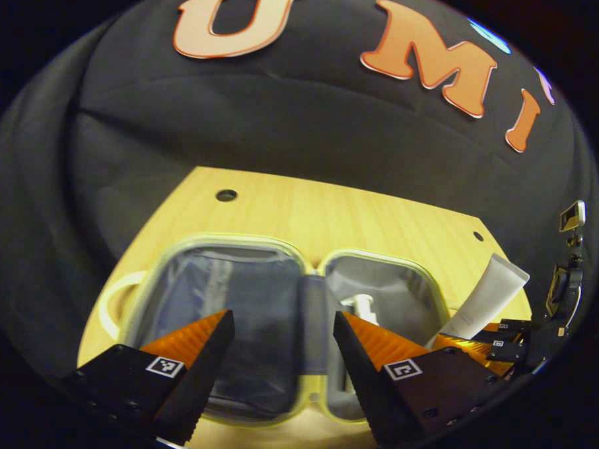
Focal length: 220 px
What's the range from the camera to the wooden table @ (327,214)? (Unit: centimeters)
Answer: 55.0 cm
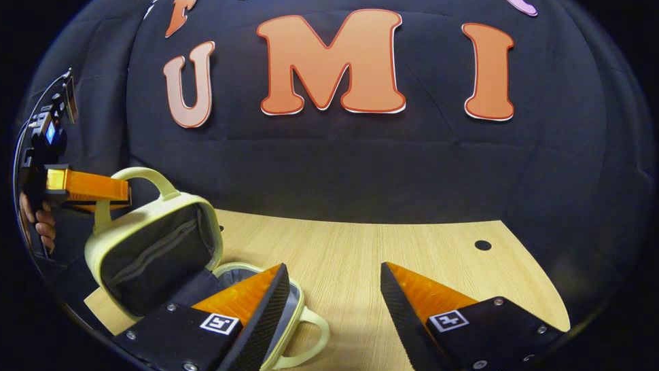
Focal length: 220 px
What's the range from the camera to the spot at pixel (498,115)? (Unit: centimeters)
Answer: 40.6 cm
